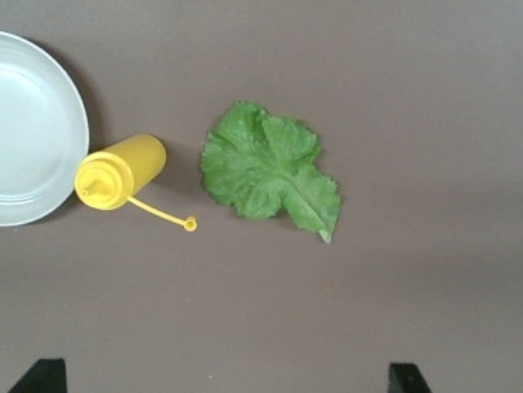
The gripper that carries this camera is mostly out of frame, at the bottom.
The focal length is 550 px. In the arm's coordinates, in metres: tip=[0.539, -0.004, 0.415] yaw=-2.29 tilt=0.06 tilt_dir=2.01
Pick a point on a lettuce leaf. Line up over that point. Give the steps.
Lettuce leaf: at (257, 165)
Spot straight below the gripper: (264, 164)
Gap right in the picture: about -0.007 m
Gap up in the picture: about -0.001 m
Picture right, in the arm's axes = (cos(yaw), sin(yaw)) = (cos(-2.29), sin(-2.29)) = (-0.659, -0.752)
Picture up, in the arm's axes = (-sin(yaw), cos(yaw)) = (0.752, -0.659)
Move = gap right * picture right + gap up * picture up = -0.007 * (-0.659, -0.752) + (-0.001) * (0.752, -0.659) = (0.004, 0.006) m
New position = tip + move = (0.539, -0.004) + (0.004, 0.006) = (0.543, 0.002) m
Distance to move = sqrt(0.004^2 + 0.006^2) = 0.007 m
Lined up before the move (within 0.02 m)? 0.007 < 0.02, so yes
